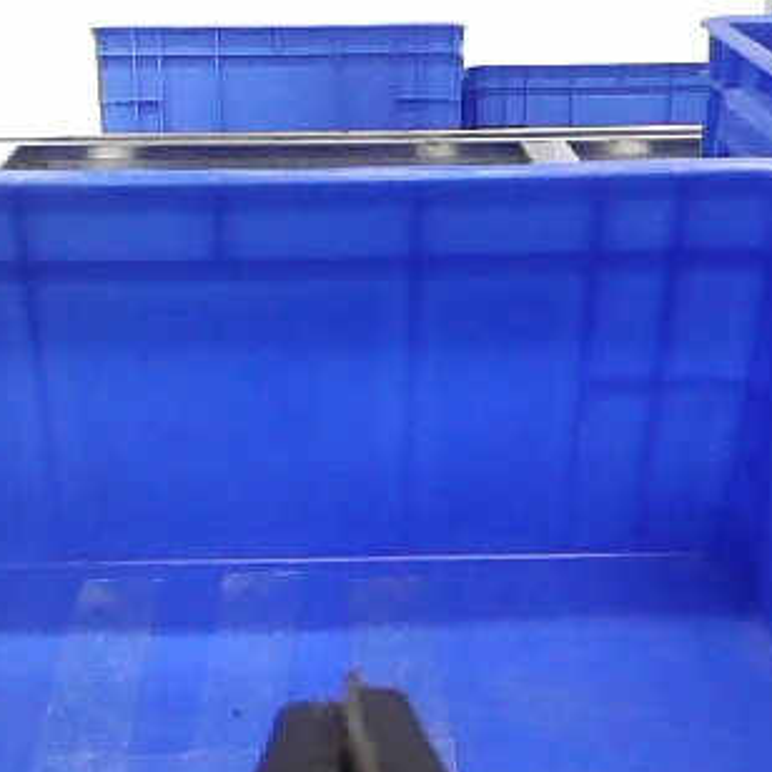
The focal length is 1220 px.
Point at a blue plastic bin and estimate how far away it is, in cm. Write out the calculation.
Location: (169, 78)
Opposite edges: (101, 81), (462, 77)
Apparent span = sqrt((462 - 101)^2 + (81 - 77)^2) = 361 px
True span: about 36.7 cm
Distance = focal length * true span / apparent span = 1220 * 36.7 / 361 = 124.0 cm
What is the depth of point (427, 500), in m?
0.47
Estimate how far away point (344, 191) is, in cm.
41.3
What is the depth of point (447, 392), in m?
0.45
